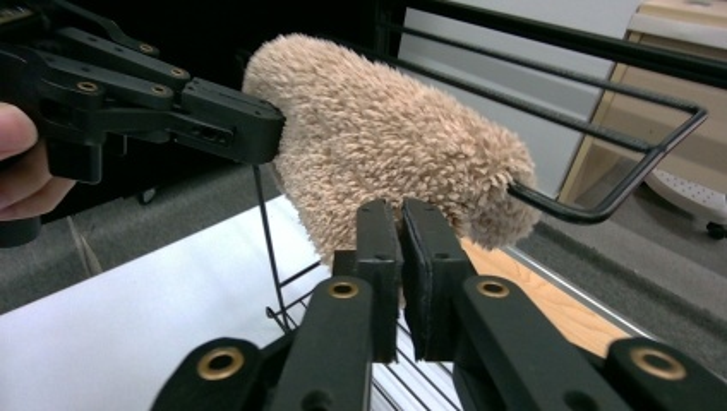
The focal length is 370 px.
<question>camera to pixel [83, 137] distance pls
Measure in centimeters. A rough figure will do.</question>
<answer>approximately 12 cm</answer>
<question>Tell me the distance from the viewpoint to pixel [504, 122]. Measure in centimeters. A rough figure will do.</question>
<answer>approximately 142 cm</answer>
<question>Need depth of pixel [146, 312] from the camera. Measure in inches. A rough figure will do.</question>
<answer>approximately 15 in</answer>
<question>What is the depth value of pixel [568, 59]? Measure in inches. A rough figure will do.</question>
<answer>approximately 46 in</answer>
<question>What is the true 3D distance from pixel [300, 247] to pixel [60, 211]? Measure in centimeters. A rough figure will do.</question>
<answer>approximately 129 cm</answer>
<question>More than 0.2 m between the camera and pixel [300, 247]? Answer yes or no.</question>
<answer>yes</answer>
